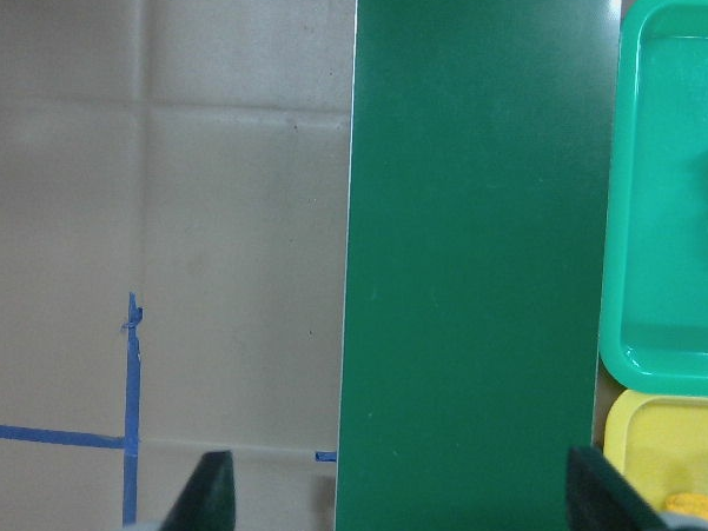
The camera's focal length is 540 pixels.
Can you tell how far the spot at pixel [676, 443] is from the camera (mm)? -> about 382 millimeters
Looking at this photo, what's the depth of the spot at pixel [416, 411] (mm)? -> about 320 millimeters
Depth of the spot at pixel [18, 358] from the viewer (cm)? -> about 40.9 centimeters
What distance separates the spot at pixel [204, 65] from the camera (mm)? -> about 384 millimeters
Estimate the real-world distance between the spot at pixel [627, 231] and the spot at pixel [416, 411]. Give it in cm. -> about 17.9 centimeters
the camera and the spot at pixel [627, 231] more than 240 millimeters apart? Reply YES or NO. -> YES
